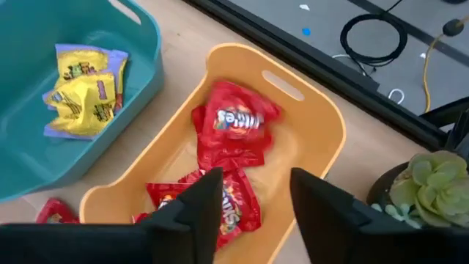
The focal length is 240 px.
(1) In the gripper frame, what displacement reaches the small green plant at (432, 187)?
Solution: In the end effector's own frame, reaching the small green plant at (432, 187) takes a move of 15.5 cm right, 5.5 cm down and 7.2 cm forward.
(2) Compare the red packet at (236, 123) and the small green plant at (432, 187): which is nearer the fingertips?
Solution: Comparing the red packet at (236, 123) with the small green plant at (432, 187), the fingertips are nearer to the red packet.
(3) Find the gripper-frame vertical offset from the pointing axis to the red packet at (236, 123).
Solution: The TCP, moving up or down in the end effector's frame to center on the red packet at (236, 123), needs to go 2.1 cm down.
